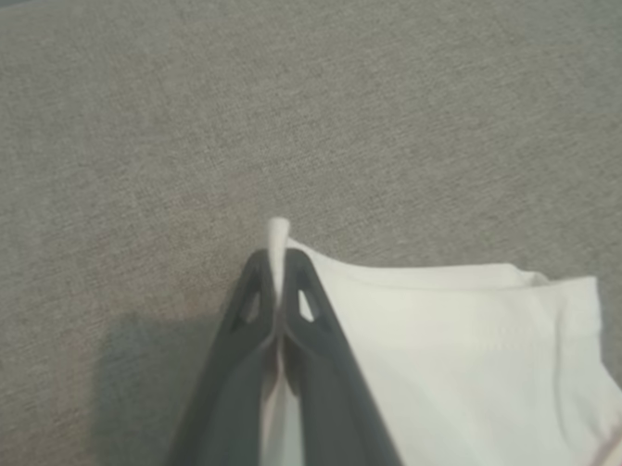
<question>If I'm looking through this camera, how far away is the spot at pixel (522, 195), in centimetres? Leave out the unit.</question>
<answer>16.8</answer>
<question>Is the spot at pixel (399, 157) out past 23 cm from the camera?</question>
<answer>no</answer>
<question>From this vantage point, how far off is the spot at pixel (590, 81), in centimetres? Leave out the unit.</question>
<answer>20.1</answer>
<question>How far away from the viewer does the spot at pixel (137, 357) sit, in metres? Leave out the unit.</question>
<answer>0.116</answer>
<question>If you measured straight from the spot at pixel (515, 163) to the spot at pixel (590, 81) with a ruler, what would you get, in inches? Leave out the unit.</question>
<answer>2.6</answer>
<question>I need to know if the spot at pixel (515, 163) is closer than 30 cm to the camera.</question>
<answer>yes</answer>
